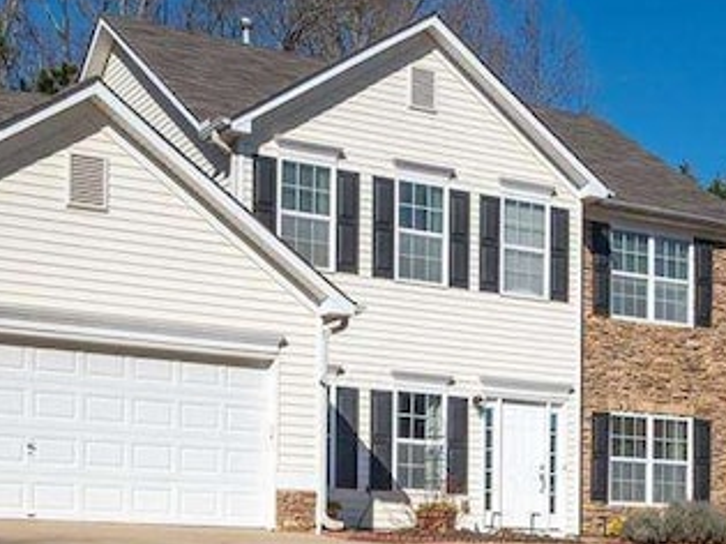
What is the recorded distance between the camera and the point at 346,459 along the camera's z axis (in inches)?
831

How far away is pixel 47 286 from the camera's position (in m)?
17.0

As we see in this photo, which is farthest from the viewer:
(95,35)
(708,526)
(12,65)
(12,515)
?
(12,65)

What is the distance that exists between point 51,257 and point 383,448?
641 cm

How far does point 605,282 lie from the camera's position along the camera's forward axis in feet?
81.2

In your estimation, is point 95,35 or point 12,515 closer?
point 12,515

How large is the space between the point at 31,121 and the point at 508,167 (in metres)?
8.92

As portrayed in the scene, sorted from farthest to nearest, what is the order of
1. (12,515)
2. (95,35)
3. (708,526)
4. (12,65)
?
(12,65)
(95,35)
(708,526)
(12,515)

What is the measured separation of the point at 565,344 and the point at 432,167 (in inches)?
143

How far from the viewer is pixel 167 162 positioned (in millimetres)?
18062

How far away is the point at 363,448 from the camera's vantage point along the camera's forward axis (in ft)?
69.9

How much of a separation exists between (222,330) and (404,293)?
183 inches

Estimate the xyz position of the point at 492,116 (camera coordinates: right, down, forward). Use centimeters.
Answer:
(197, -238, 2366)

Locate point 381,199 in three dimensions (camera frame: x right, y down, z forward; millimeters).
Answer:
(265, -1056, 22319)

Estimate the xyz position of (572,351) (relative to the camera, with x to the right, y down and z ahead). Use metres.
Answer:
(3.28, 1.25, 24.05)

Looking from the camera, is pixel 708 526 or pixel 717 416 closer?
pixel 708 526

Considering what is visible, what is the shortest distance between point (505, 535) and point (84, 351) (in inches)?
260

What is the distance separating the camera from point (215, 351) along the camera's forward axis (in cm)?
1817

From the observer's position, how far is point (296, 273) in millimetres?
18937

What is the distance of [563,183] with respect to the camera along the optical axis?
79.1 feet

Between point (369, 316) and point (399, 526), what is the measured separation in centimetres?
301

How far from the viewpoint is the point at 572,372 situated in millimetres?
23992

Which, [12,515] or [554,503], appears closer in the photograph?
[12,515]
